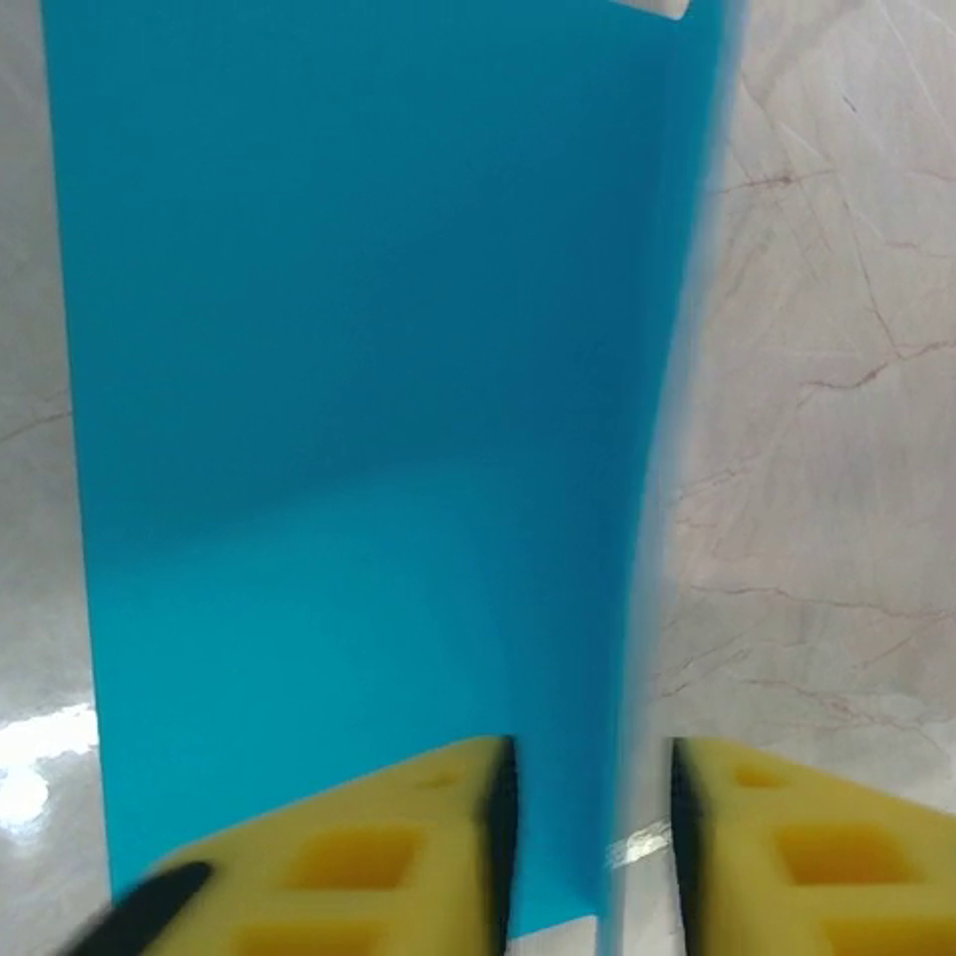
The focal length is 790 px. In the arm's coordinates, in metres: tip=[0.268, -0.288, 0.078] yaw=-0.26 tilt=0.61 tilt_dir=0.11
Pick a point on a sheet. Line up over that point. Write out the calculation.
Sheet: at (359, 439)
Where the gripper would land: (410, 608)
Error right in the picture ≈ -0.007 m
Error up in the picture ≈ 0.032 m
Picture right, in the arm's axes = (cos(yaw), sin(yaw)) = (cos(-0.26), sin(-0.26)) = (0.966, -0.257)
Picture up, in the arm's axes = (-sin(yaw), cos(yaw)) = (0.257, 0.966)
Move = error right × picture right + error up × picture up = -0.007 × (0.966, -0.257) + 0.032 × (0.257, 0.966) = (0.001, 0.033) m
Goal = tip + move = (0.268, -0.288) + (0.001, 0.033) = (0.269, -0.255) m
Length of the move = √(0.001² + 0.033²) = 0.033 m
Lined up to begin with (within 0.02 m)? 0.033 ≥ 0.02, so no
